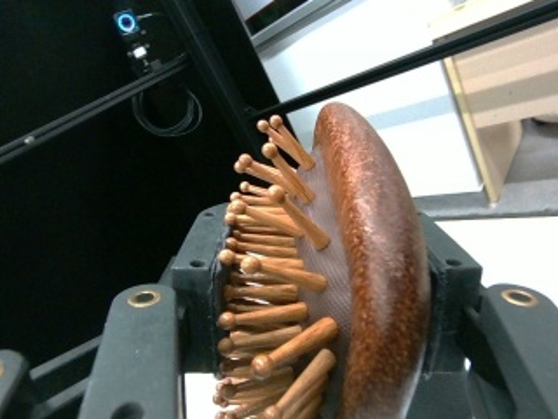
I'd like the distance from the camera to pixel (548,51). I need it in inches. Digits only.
44.2
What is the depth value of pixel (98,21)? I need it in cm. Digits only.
130.7
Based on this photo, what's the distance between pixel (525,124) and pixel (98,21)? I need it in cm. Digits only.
191.4
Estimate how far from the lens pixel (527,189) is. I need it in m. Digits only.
1.469
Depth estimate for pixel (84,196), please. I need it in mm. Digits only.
1268
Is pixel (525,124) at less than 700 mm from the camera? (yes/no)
no
